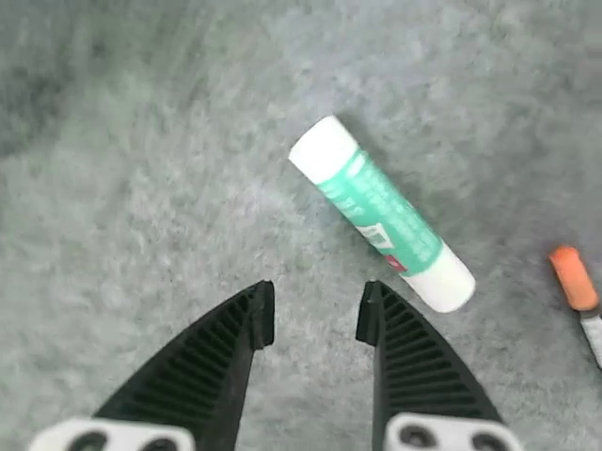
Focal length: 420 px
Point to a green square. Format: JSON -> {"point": null}
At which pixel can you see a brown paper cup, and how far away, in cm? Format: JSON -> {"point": null, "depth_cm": null}
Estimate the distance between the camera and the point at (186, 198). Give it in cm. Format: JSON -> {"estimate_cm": 15.6}
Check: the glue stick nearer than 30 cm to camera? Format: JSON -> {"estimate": true}
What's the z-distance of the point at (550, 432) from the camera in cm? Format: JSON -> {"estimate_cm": 20.3}
